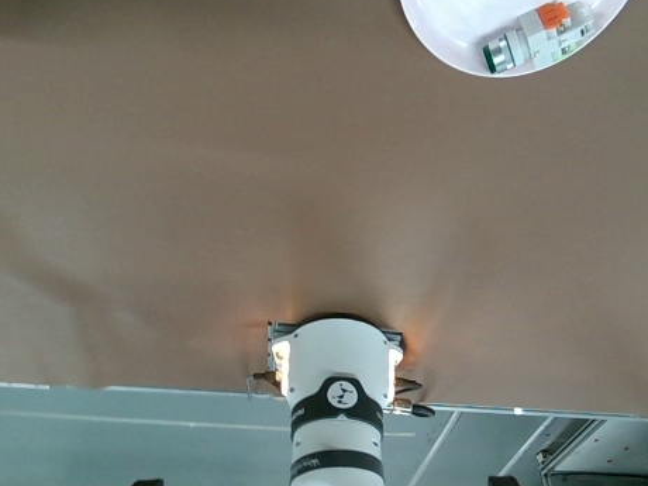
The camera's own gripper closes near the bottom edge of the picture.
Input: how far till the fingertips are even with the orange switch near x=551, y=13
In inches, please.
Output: roughly 11.3 inches
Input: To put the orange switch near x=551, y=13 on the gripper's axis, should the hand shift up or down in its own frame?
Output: up
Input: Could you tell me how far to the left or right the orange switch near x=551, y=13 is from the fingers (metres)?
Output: 0.162 metres to the right
